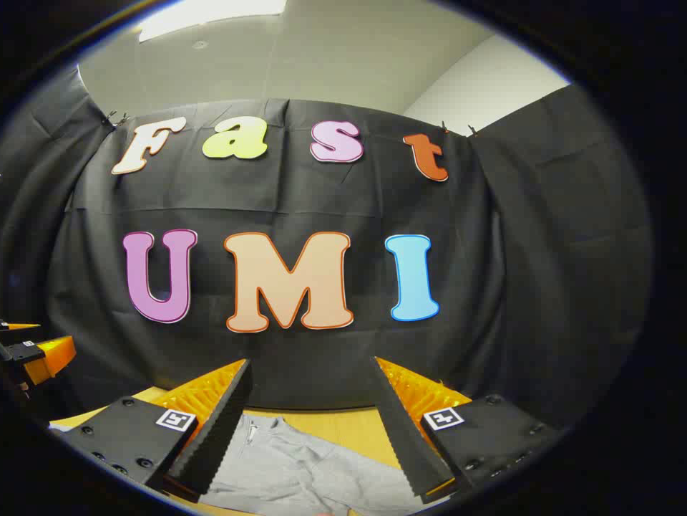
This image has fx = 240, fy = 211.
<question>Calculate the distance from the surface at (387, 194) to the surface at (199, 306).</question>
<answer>~29.3 inches.</answer>
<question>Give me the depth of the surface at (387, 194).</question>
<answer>~31.1 inches.</answer>
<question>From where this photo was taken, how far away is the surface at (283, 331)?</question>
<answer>~23.9 inches.</answer>
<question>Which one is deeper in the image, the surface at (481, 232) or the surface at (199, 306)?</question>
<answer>The surface at (481, 232).</answer>
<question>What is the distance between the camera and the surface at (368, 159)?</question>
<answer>~32.2 inches.</answer>
